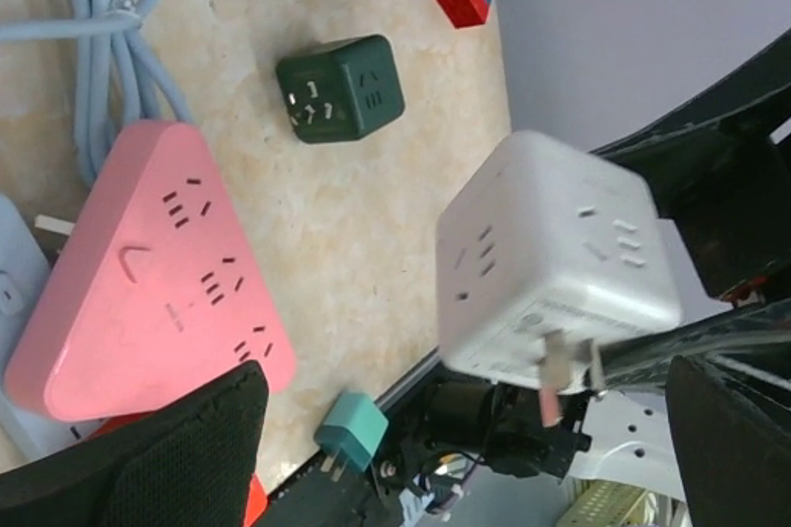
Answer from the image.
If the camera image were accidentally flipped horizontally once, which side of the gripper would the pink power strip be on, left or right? Right.
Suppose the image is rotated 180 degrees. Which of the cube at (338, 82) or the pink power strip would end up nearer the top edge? The pink power strip.
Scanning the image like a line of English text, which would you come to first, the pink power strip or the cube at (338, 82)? The pink power strip.
